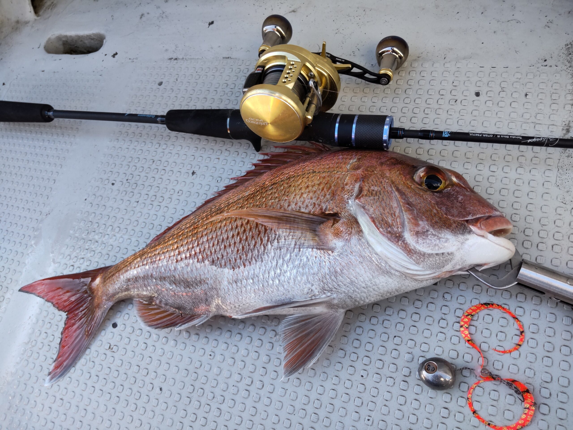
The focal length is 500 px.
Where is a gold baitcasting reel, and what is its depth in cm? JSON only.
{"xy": [302, 81], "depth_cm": 35.6}
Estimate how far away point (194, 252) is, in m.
0.353
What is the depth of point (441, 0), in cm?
45.3
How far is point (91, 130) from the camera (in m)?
0.510
